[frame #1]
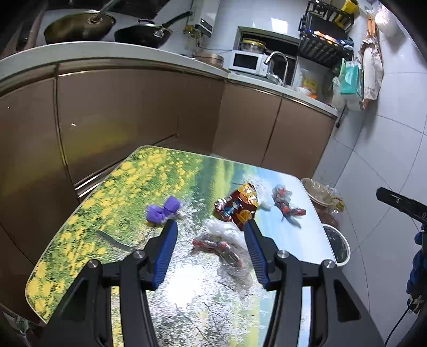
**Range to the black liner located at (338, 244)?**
0.597 meters

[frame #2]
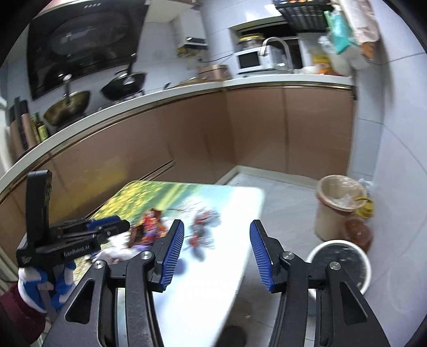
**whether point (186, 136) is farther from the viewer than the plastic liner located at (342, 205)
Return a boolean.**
true

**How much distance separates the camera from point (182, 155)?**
0.954 meters

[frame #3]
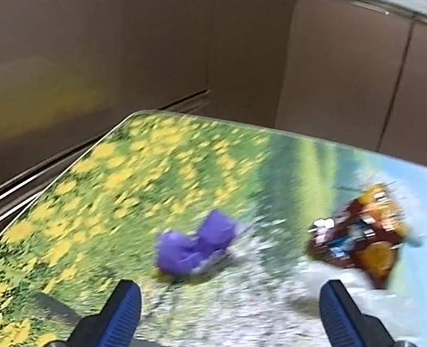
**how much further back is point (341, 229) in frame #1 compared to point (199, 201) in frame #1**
0.342 meters

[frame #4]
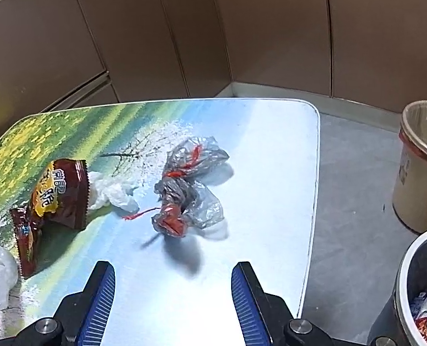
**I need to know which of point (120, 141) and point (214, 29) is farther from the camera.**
point (214, 29)

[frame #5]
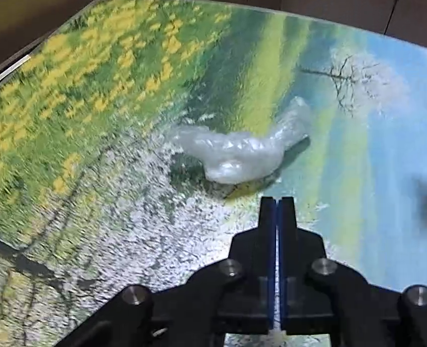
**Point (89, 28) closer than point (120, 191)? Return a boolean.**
false

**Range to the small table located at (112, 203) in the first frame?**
0.309 meters

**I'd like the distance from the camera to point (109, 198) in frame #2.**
0.647 meters

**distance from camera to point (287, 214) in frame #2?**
0.957 meters

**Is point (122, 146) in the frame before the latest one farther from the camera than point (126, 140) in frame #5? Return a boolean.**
true

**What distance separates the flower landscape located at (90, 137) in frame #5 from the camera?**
0.248 meters

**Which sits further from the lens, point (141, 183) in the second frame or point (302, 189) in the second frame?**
point (302, 189) in the second frame

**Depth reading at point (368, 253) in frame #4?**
0.684 meters

